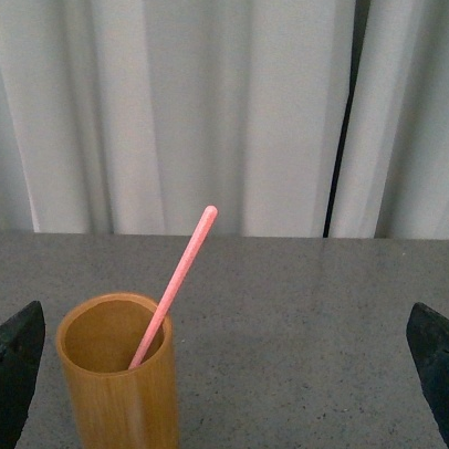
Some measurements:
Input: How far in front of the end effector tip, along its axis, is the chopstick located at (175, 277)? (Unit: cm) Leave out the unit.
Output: 17.0
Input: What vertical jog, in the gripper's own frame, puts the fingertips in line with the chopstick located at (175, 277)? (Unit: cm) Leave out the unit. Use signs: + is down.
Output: 12.2
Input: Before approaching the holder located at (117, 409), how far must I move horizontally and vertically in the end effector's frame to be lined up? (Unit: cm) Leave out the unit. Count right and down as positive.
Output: [-5.0, 18.6]
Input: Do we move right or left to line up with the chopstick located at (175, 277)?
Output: left
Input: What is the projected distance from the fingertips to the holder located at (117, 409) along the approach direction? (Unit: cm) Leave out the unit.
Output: 11.0
